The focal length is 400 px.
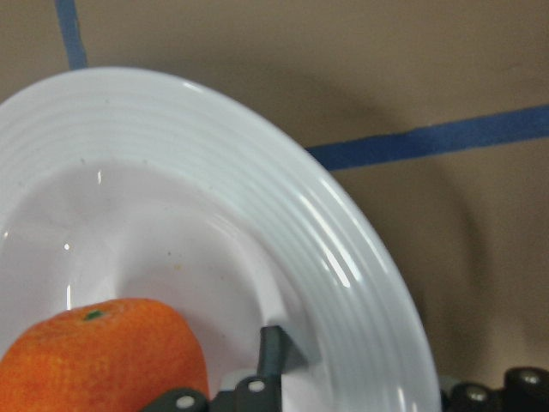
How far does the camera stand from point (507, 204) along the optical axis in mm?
133

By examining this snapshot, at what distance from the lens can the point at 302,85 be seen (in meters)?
0.14

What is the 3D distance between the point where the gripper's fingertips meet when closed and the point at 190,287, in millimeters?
54

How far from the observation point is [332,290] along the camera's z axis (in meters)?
0.12

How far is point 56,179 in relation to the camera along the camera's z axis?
0.498ft

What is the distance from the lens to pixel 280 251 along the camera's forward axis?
12.4 cm

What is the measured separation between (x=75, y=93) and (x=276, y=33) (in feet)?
0.24

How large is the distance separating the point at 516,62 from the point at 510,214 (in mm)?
49

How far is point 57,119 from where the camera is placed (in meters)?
0.14

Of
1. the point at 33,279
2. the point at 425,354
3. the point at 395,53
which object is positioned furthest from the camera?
the point at 33,279

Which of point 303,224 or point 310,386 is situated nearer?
point 303,224

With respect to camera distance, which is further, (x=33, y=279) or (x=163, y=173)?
(x=33, y=279)

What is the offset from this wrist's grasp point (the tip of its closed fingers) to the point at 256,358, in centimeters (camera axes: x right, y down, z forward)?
(-2.0, 0.4, 0.2)

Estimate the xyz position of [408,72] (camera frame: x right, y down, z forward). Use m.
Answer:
(0.044, -0.045, 0.133)

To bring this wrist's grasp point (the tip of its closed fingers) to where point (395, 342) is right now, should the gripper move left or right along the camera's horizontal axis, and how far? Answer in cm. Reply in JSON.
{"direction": "right", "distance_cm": 2.2}

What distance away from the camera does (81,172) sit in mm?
147

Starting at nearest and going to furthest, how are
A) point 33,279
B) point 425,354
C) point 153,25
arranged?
1. point 425,354
2. point 153,25
3. point 33,279

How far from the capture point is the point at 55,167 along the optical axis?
0.15 m

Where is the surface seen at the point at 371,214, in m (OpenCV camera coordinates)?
(0.035, 0.003, 0.146)

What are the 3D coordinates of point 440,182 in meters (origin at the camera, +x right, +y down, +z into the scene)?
(0.057, -0.008, 0.137)

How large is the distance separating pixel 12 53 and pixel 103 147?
0.09 meters

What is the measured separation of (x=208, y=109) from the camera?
122 millimetres

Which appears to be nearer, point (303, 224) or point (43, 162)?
point (303, 224)

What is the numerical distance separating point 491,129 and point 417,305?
0.220 ft

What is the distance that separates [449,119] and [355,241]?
2.17 inches
